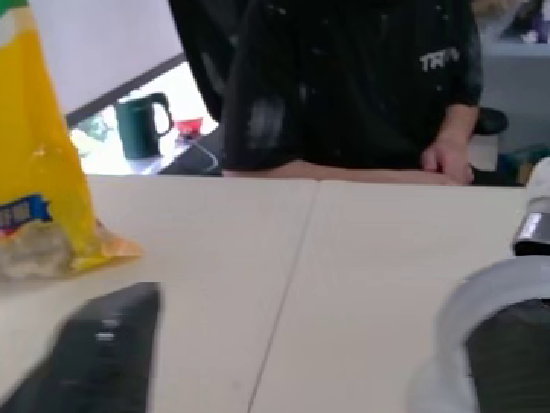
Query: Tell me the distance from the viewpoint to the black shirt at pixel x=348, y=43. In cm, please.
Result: 90.5
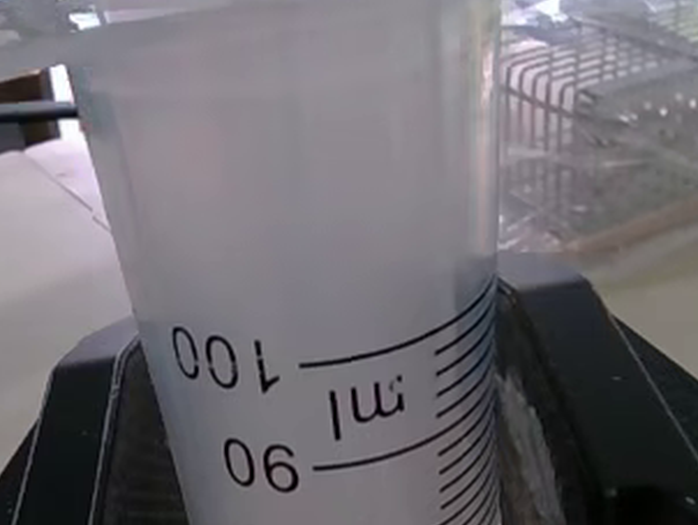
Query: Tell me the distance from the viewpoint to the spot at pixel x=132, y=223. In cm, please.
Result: 7.2
